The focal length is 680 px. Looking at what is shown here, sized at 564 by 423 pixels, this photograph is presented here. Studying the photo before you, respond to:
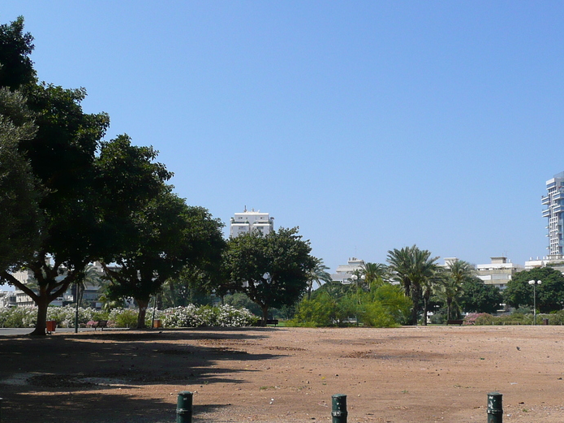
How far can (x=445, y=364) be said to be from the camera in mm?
21820

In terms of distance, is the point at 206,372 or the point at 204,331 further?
the point at 204,331

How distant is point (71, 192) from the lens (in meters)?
23.4

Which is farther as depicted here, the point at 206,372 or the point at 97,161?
the point at 97,161

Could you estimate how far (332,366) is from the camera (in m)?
21.1

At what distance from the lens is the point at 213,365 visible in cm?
2094

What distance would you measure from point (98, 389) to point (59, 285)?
26065 mm

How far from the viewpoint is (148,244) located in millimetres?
38872

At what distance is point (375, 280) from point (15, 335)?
4439 cm

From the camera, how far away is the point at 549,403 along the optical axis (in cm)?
1252

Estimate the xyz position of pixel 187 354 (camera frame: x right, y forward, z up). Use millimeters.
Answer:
(-3526, 25282, -5351)

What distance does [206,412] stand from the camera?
1132cm

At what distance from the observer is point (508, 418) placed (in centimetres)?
1071

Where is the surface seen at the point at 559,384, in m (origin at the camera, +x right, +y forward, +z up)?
(6.57, 15.99, -4.09)

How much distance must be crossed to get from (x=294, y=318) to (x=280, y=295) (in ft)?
15.8

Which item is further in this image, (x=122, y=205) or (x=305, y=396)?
(x=122, y=205)

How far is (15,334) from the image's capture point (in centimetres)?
4175

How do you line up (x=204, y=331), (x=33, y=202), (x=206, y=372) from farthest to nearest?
(x=204, y=331) → (x=206, y=372) → (x=33, y=202)

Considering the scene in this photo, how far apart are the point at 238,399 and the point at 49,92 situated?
52.4ft

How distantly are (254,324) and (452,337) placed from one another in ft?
89.9

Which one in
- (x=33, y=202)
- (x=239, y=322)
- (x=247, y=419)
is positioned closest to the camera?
(x=247, y=419)

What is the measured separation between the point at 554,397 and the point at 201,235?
43202 mm

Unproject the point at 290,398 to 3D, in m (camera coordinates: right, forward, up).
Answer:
(0.18, 13.34, -3.69)
